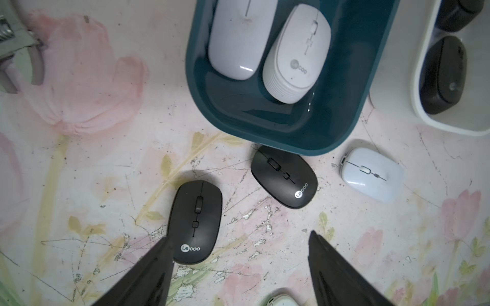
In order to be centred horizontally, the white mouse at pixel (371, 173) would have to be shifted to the left.
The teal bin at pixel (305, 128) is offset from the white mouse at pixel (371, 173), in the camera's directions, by 10 centimetres to the left, 6 centimetres up and 3 centimetres back.
